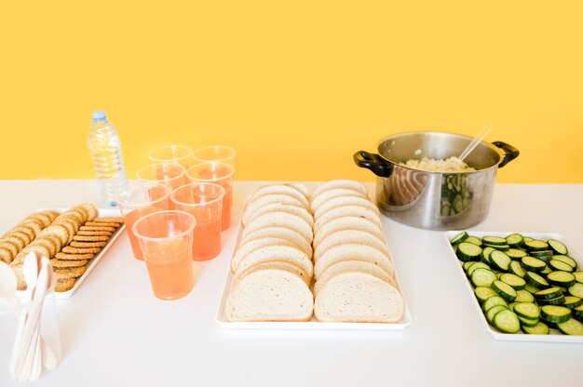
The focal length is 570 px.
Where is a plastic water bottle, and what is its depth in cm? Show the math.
Pixel: (106, 158)
Edges: (99, 111), (115, 206)
Span in the image = sqrt((115 - 99)^2 + (206 - 111)^2) = 96 px
True span ≈ 19.4 cm
Distance from the camera = focal length * true span / span in the image = 570 * 19.4 / 96 = 115.2 cm
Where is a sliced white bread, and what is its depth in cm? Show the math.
Pixel: (359, 300)
Edges: (316, 298), (404, 302)
Span in the image = sqrt((404 - 316)^2 + (302 - 298)^2) = 88 px
True span ≈ 12.4 cm
Distance from the camera = focal length * true span / span in the image = 570 * 12.4 / 88 = 80.3 cm
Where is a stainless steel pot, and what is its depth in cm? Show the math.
Pixel: (434, 186)
Edges: (354, 160), (494, 180)
Span in the image = sqrt((494 - 354)^2 + (180 - 160)^2) = 141 px
True span ≈ 25.2 cm
Distance from the camera = focal length * true span / span in the image = 570 * 25.2 / 141 = 101.9 cm
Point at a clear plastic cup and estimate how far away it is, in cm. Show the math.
Pixel: (168, 251)
Edges: (162, 211), (174, 299)
Span in the image = sqrt((174 - 162)^2 + (299 - 211)^2) = 89 px
True span ≈ 13.2 cm
Distance from the camera = focal length * true span / span in the image = 570 * 13.2 / 89 = 84.5 cm
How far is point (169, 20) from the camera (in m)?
1.435
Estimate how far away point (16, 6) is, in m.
1.441
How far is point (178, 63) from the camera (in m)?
1.487
